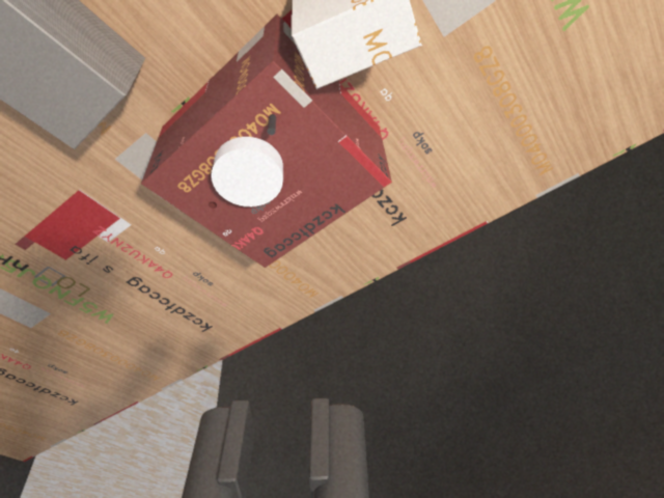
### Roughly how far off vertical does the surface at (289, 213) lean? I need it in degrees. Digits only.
90

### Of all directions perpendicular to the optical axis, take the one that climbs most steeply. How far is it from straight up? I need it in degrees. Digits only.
45

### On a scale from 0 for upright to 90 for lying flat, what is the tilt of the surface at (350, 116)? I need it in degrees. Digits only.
0

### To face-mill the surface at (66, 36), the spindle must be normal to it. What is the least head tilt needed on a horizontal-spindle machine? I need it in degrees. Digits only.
0

